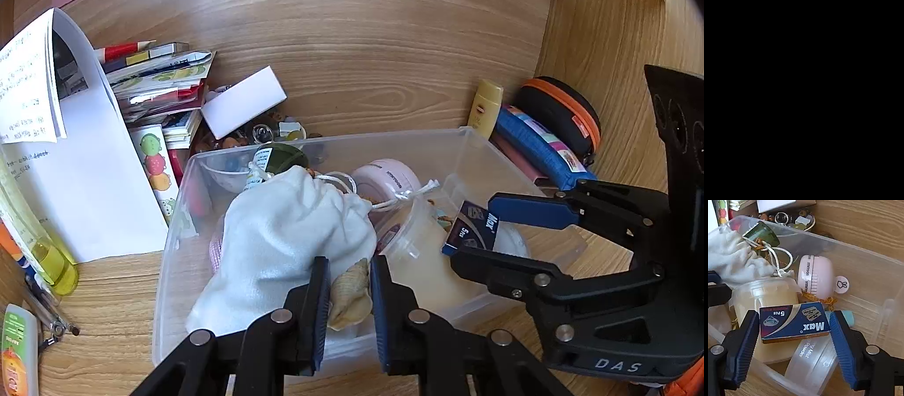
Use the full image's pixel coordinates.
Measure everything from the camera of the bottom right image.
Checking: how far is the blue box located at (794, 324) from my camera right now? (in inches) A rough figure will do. 5 in
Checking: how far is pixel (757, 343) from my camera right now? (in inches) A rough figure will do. 5 in
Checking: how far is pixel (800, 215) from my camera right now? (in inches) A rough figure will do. 10 in
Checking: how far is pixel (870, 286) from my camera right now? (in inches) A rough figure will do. 8 in
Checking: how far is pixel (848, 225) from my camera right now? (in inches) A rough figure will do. 11 in
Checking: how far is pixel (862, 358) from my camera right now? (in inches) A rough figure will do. 3 in
